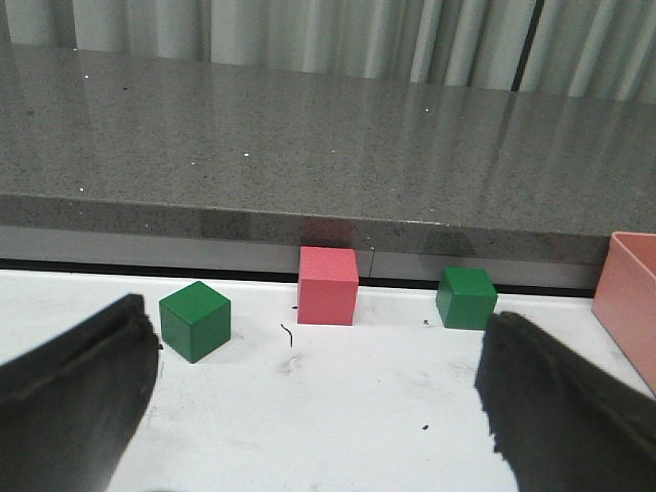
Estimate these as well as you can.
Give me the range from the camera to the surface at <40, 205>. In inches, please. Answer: 20.9 inches
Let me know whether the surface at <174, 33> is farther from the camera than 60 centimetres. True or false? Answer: True
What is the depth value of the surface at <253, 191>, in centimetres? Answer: 58.4 centimetres
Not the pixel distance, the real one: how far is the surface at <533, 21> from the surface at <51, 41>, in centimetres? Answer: 101.1 centimetres
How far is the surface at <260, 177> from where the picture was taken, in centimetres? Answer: 61.7 centimetres
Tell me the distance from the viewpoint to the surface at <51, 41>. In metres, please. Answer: 1.051 metres
